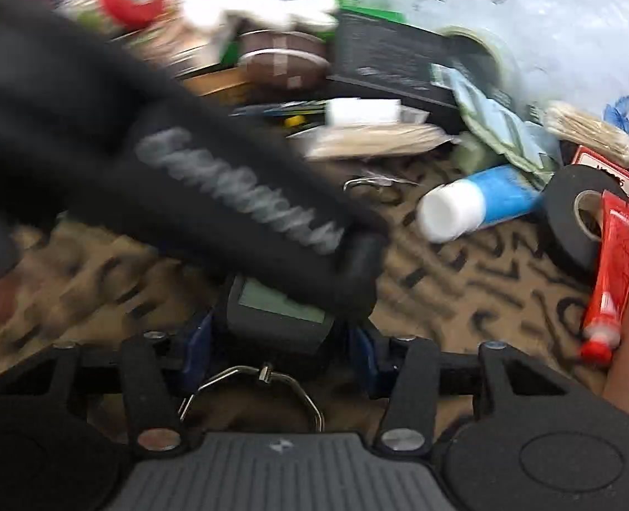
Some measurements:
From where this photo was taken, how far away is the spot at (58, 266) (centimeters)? 16.9
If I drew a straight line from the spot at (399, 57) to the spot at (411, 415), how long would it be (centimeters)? 26.0
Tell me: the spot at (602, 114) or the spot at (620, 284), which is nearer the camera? spot at (620, 284)
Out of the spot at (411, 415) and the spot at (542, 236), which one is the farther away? spot at (542, 236)
